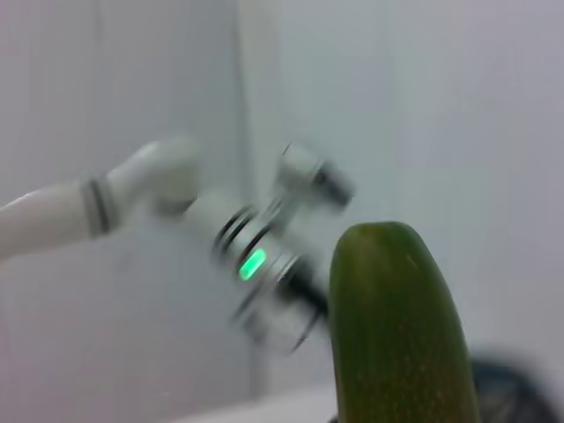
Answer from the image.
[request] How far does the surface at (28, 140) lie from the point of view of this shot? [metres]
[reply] Approximately 1.46 metres.
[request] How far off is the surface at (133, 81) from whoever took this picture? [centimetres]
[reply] That's 153 centimetres.
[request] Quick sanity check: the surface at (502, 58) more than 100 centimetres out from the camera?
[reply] no
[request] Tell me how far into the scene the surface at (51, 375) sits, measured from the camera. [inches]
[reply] Maybe 56 inches.
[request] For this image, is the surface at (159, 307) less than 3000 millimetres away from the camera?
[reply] yes
